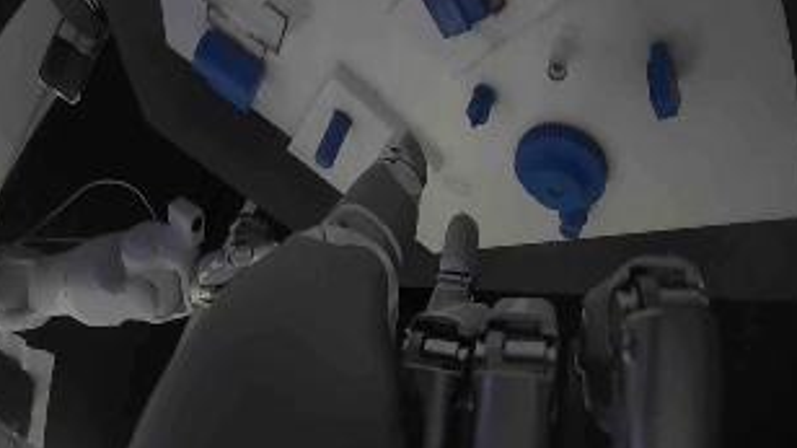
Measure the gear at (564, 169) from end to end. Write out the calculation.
True span ≈ 5.7 cm
Opposite edges: (531, 128), (592, 205)
Span in pixels = √((592 − 531)² + (205 − 128)²) = 98 px
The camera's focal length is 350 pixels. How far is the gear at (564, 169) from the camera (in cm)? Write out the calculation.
Distance = focal length × true span / span in pixels = 350 × 5.7 / 98 = 20.4 cm
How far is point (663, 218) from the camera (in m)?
0.182
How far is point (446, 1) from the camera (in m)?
0.134
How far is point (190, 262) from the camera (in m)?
0.373
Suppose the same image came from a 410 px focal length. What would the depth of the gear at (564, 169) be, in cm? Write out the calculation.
Distance = focal length × true span / span in pixels = 410 × 5.7 / 98 = 23.8 cm
